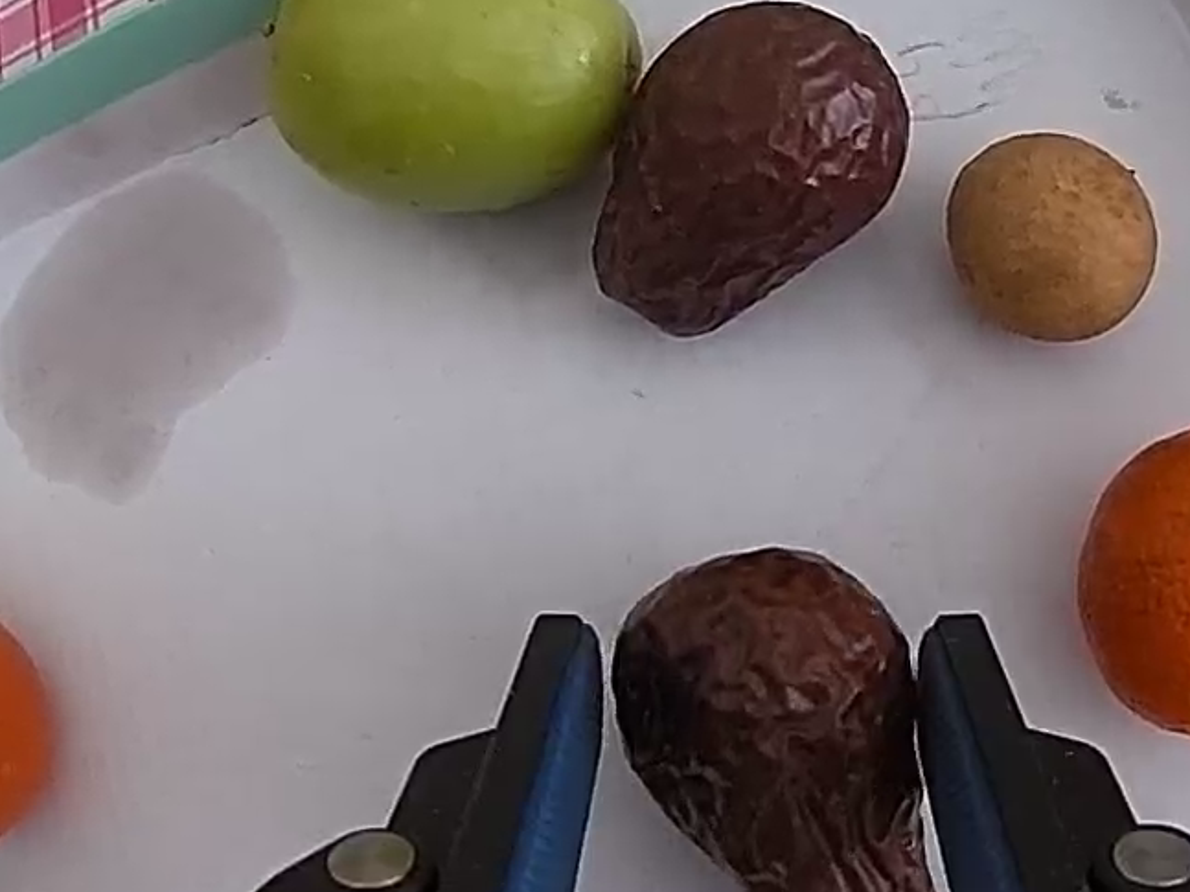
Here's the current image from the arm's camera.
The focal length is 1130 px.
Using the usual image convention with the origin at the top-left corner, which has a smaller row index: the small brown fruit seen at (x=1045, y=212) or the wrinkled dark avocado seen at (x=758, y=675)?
the small brown fruit
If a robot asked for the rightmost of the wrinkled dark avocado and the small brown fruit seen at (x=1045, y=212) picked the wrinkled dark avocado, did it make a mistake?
yes
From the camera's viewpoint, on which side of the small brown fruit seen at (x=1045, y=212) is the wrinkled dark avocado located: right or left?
left
